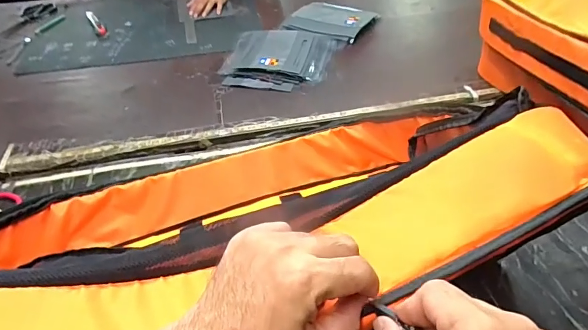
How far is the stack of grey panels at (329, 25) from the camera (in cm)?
121.5
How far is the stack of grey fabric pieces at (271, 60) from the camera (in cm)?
106.5
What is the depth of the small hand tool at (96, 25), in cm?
126.4
